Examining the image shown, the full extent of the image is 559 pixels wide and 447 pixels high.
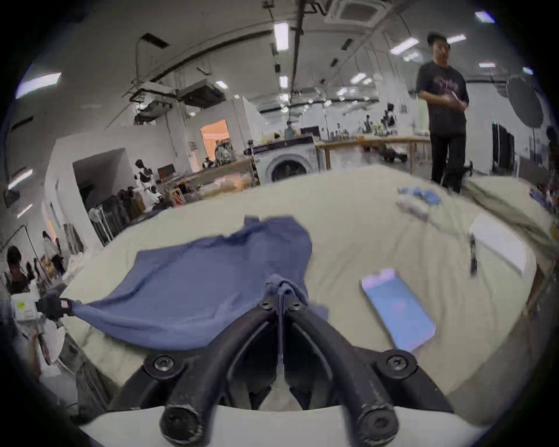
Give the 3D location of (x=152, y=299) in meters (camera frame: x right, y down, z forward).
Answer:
(-0.323, 0.195, 0.312)

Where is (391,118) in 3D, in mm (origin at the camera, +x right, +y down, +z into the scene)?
(2716, -2541, 2857)

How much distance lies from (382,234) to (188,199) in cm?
514.2

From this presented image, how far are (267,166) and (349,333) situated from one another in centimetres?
153.2

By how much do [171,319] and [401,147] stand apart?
16.430 feet

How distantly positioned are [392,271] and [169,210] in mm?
1434

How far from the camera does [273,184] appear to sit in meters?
1.058

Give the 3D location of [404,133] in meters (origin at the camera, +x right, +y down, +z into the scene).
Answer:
(1.506, -1.080, 1.415)

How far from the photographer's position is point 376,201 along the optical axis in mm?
518

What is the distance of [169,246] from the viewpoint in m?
0.564

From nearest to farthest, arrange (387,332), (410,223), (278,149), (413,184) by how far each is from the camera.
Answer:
1. (387,332)
2. (410,223)
3. (413,184)
4. (278,149)

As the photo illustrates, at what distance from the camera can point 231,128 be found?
18.328 feet

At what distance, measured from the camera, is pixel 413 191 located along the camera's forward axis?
50.3 cm

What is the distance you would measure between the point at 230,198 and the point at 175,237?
45.1 cm

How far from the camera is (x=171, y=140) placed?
500.7 centimetres

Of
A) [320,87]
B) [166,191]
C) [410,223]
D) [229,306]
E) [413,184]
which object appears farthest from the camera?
[320,87]

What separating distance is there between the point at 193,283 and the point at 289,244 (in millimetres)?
256

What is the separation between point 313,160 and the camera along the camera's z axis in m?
1.494

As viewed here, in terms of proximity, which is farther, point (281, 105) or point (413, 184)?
point (281, 105)

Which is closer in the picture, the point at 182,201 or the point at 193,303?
the point at 193,303

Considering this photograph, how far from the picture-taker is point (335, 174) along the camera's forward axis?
0.954 meters

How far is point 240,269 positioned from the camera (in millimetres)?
369

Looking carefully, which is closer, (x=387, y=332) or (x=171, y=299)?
(x=387, y=332)
